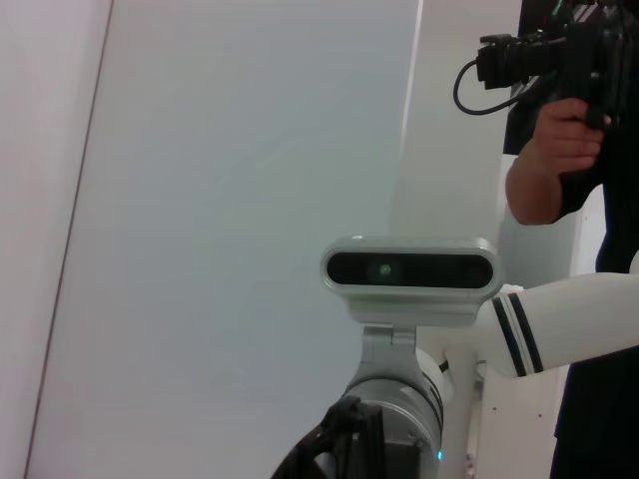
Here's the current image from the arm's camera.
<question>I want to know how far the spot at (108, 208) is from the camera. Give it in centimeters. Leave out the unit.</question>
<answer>76.5</answer>
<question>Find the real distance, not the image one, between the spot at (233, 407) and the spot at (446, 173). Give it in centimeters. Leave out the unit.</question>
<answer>111.0</answer>
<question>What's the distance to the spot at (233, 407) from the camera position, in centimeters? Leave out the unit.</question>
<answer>72.2</answer>
